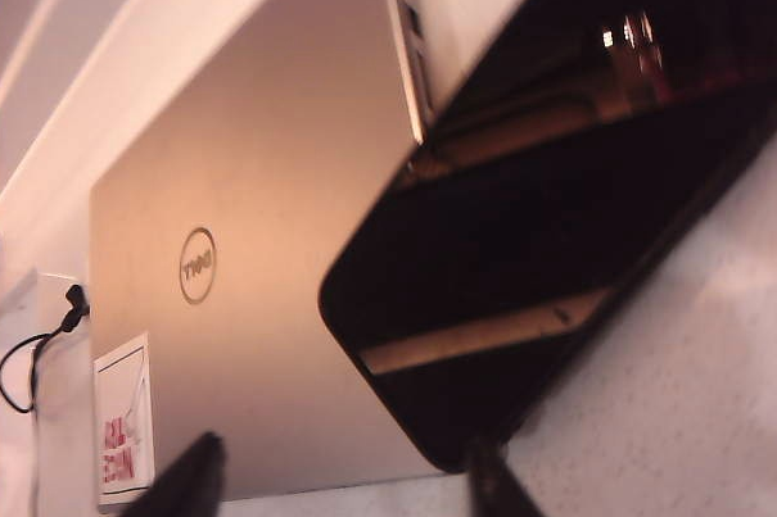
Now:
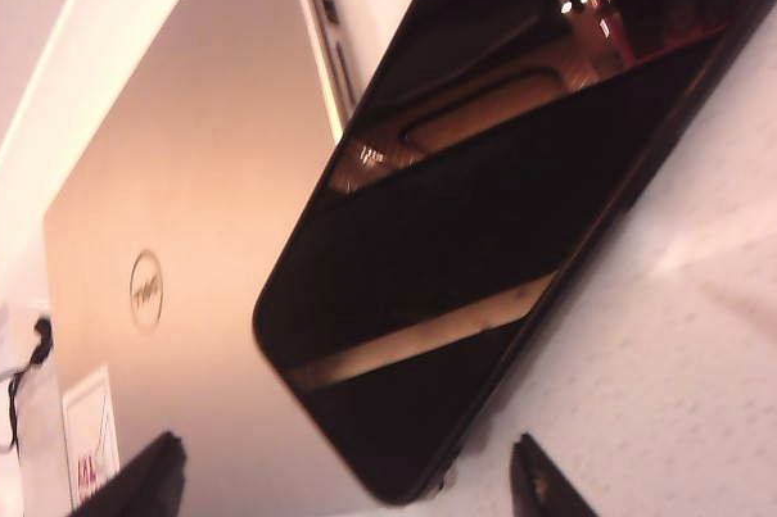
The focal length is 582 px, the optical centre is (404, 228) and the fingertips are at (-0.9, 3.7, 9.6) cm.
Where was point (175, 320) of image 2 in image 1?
[226, 295]
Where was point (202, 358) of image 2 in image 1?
[252, 332]
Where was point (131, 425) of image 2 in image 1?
[169, 393]
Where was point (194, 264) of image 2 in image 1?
[251, 243]
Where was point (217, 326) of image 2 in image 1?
[271, 303]
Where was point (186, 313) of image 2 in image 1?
[239, 289]
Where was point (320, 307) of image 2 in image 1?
[389, 288]
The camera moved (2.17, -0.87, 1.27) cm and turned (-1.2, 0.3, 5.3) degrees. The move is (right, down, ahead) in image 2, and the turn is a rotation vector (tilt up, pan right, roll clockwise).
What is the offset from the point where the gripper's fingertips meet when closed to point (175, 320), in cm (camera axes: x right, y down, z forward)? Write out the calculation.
Match in image 1: (226, 295)
Lens distortion: small
With the camera's turn undone = (226, 295) rotated by (1.2, -0.3, -5.3) degrees = (229, 299)
Disparity in x = 229 - 175 = 54 px
Pixels from centre = 229 - 404 = -175 px
Depth = (focal length * move right - pixels from centre * move ahead) / disparity = (582 * 2.17 - (-175) * 1.27) / 54 = (1262.94 - (-222.25)) / 54 = 1485.19 / 54 = 27.5 cm
Right of the camera = (x - centre x) * depth / focal length = (175 - 404) * 27.5 / 582 = -10.8 cm
Down from the camera = (y - centre y) * depth / focal length = (320 - 228) * 27.5 / 582 = 4.3 cm
Offset = (right, down, depth) - fingertips = (-10.8, 4.3, 27.5) - (-0.9, 3.7, 9.6) = (-9.9, 0.6, 17.9) cm
Between the fingers? no
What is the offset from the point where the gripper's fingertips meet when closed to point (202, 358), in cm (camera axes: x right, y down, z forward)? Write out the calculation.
Match in image 1: (252, 332)
Lens distortion: small
With the camera's turn undone = (252, 332) rotated by (1.2, -0.3, -5.3) degrees = (259, 333)
Disparity in x = 259 - 202 = 57 px
Pixels from centre = 259 - 404 = -145 px
Depth = (focal length * move right - pixels from centre * move ahead) / disparity = (582 * 2.17 - (-145) * 1.27) / 57 = (1262.94 - (-184.15)) / 57 = 1447.09 / 57 = 25.4 cm
Right of the camera = (x - centre x) * depth / focal length = (202 - 404) * 25.4 / 582 = -8.8 cm
Down from the camera = (y - centre y) * depth / focal length = (358 - 228) * 25.4 / 582 = 5.7 cm
Offset = (right, down, depth) - fingertips = (-8.8, 5.7, 25.4) - (-0.9, 3.7, 9.6) = (-7.9, 2.0, 15.8) cm
Between the fingers? no
